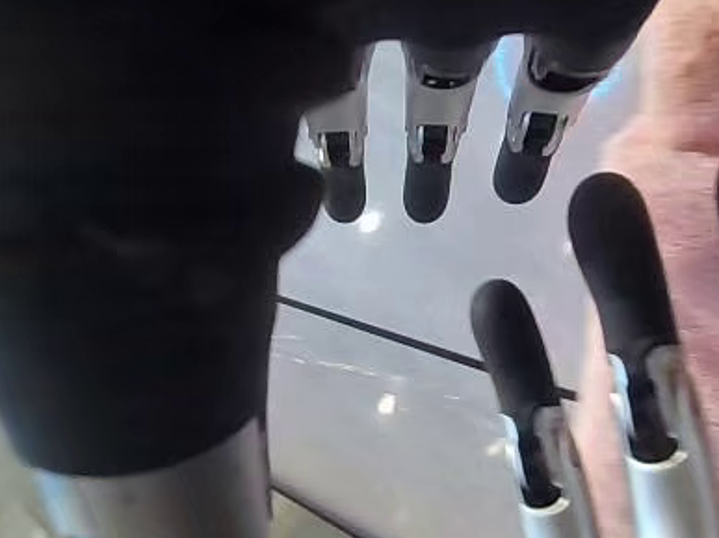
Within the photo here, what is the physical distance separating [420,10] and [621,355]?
0.259ft

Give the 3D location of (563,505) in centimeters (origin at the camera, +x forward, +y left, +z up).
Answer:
(10.9, -4.2, -4.8)

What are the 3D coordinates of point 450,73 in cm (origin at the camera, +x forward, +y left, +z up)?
(11.5, -1.8, 3.8)

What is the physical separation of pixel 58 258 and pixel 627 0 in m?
0.078

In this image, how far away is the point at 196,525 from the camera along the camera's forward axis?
0.200 feet

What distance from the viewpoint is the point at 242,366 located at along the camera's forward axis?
0.062m

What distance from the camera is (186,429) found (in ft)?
0.190

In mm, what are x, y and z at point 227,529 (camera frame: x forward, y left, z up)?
(64, 16, -32)

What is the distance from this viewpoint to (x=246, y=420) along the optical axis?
0.212 ft

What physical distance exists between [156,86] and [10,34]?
0.038 feet

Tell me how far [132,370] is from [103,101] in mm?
24

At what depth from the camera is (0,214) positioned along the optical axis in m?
0.049

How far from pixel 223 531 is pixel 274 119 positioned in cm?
4.8

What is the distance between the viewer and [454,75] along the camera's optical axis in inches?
4.56

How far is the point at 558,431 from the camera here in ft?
0.371

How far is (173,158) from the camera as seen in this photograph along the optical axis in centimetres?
4.9

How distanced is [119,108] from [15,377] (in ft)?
0.093

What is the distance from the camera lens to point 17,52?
0.045 metres
